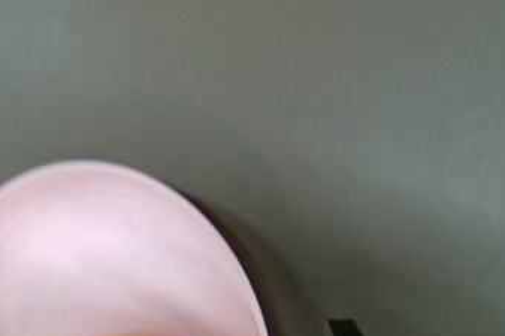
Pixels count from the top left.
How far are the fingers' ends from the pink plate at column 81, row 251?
Approx. 14.8 cm
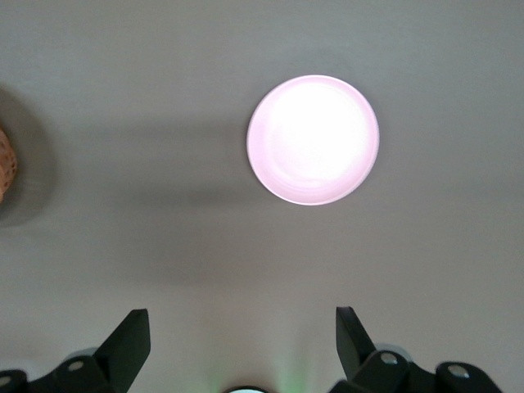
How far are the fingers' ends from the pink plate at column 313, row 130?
Approx. 37.8 cm
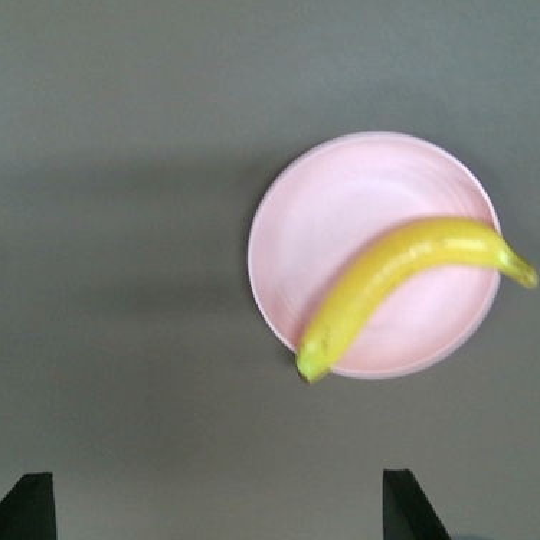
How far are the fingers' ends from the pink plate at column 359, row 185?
Approx. 32.2 cm
